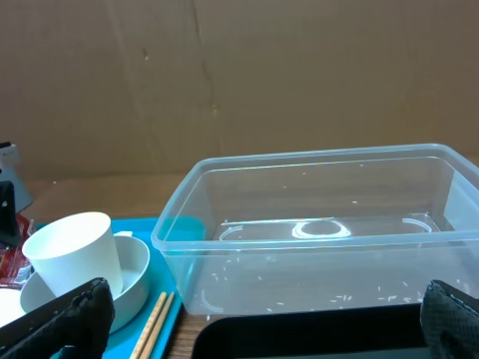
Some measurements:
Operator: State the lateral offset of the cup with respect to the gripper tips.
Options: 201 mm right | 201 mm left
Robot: 201 mm left
